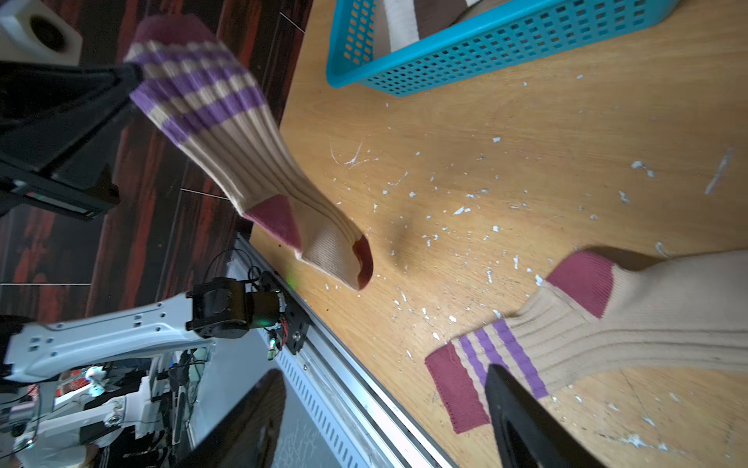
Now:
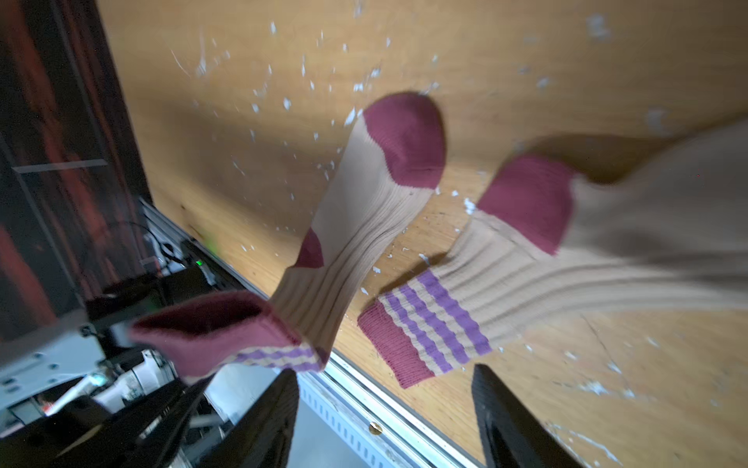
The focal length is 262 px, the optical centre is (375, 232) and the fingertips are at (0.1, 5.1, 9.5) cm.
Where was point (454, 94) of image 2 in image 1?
[535, 211]
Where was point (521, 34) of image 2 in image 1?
[581, 191]
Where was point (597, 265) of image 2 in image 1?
[631, 329]
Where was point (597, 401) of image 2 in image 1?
[636, 454]
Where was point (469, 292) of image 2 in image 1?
[534, 341]
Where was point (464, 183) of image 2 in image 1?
[537, 264]
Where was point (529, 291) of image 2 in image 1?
[581, 345]
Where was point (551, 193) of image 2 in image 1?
[598, 274]
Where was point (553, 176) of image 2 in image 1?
[599, 264]
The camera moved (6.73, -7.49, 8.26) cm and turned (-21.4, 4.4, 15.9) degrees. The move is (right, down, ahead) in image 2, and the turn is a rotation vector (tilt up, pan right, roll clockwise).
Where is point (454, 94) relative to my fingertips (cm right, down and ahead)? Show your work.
In image 1: (535, 211)
Lens distortion: small
Corrected for the turn = (535, 211) rotated by (21.4, -4.4, -15.9) degrees = (501, 62)
Parallax in x = 501 - 454 = 47 px
Pixels from centre = 501 - 375 = 126 px
Depth = (focal length * move right - pixels from centre * move ahead) / parallax = (262 * 6.73 - 126 * 8.26) / 47 = (1763.26 - 1040.76) / 47 = 722.5 / 47 = 15.4 cm
Right of the camera ≈ 4.6 cm
Down from the camera ≈ -7.5 cm
From the fingertips = (right, down, depth) - fingertips = (4.6, -7.5, 15.4) - (0.1, 5.1, 9.5) = (4.5, -12.6, 5.9) cm
Between the fingers? no
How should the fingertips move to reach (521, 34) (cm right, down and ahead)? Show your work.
In image 1: (581, 191)
Lens distortion: small
Corrected for the turn = (581, 191) rotated by (21.4, -4.4, -15.9) degrees = (549, 23)
Parallax in x = 549 - 521 = 28 px
Pixels from centre = 549 - 375 = 174 px
Depth = (focal length * move right - pixels from centre * move ahead) / parallax = (262 * 6.73 - 174 * 8.26) / 28 = (1763.26 - 1437.24) / 28 = 326.02 / 28 = 11.6 cm
Right of the camera ≈ 6.5 cm
Down from the camera ≈ -8.1 cm
From the fingertips = (right, down, depth) - fingertips = (6.5, -8.1, 11.6) - (0.1, 5.1, 9.5) = (6.4, -13.2, 2.1) cm
Between the fingers? no
